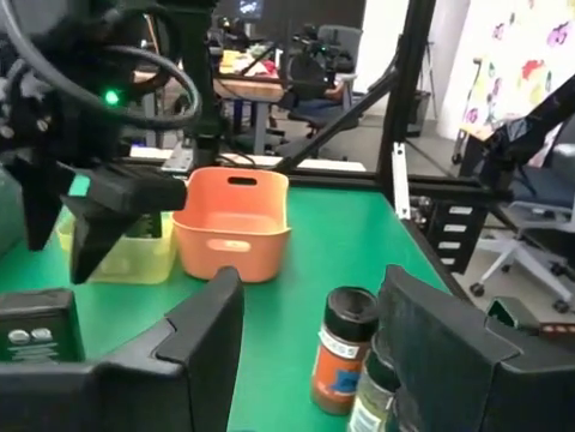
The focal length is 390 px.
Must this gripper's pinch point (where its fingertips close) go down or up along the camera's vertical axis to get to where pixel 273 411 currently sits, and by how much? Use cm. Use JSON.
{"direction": "down", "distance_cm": 14.9}

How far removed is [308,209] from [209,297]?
2.081 ft

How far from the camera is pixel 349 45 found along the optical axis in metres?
2.463

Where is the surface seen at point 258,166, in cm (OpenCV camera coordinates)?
(-6.3, -10.5, 82.1)

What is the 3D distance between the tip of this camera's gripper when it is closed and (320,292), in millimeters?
395

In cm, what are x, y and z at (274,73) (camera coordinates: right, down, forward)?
(-7.8, -86.4, 236.6)

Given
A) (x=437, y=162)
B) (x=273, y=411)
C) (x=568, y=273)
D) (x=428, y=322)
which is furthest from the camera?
(x=437, y=162)

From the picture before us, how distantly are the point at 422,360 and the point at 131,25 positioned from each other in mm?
261

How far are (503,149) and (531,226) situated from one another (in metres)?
1.492

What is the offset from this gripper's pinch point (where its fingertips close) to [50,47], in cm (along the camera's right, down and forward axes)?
(-13.0, -10.8, 8.8)

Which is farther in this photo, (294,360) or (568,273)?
(568,273)

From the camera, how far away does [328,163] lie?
2.958 feet

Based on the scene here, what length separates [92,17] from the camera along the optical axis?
0.653 ft

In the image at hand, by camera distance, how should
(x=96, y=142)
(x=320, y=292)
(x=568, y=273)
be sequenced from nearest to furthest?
(x=96, y=142) → (x=320, y=292) → (x=568, y=273)

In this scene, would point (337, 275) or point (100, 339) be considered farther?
point (337, 275)

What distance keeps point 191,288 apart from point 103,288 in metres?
0.102

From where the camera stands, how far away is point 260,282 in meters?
0.500

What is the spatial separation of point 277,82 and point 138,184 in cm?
208.2

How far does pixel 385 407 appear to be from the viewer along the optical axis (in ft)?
0.860

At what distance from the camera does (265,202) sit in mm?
642

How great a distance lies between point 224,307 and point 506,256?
8.408ft

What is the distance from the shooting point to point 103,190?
22.6 centimetres

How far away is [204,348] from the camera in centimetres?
6.5

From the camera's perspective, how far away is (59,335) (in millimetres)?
304

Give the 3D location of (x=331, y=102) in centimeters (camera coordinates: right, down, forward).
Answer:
(32.7, -85.3, 294.4)

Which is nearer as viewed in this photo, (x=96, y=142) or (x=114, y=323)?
(x=96, y=142)

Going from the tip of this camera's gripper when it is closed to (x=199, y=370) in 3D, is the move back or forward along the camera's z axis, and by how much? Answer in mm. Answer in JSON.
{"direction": "back", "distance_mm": 46}
